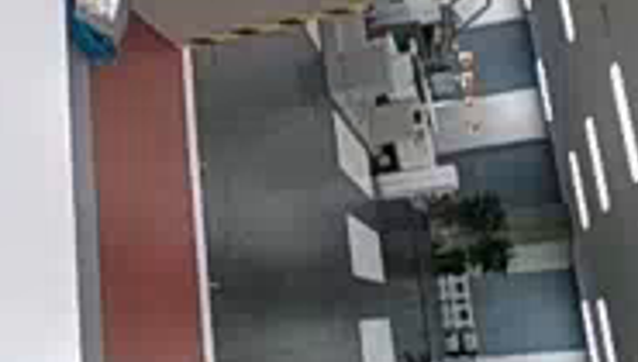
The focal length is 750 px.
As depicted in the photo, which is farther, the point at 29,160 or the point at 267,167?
the point at 267,167

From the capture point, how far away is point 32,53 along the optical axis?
49.2cm

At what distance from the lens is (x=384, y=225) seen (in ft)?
29.419

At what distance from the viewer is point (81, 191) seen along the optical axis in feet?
6.905

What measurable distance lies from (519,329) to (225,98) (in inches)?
456.01

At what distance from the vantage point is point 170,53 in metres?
3.074

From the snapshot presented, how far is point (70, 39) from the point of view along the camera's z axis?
217.2cm

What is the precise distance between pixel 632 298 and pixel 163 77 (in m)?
8.055

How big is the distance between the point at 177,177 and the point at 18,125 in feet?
8.302

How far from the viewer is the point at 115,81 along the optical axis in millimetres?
2506

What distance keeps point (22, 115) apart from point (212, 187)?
9.552ft

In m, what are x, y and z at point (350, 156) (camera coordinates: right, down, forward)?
(0.258, -0.236, 7.372)

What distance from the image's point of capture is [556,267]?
46.732 feet

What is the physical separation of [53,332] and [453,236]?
14101 mm

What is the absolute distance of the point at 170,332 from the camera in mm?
2677

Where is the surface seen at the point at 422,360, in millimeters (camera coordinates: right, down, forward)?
(1323, 2415, 10597)

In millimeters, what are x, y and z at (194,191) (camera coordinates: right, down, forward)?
(-532, 44, 3130)

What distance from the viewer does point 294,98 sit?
5346 millimetres

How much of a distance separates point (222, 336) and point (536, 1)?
11356 millimetres
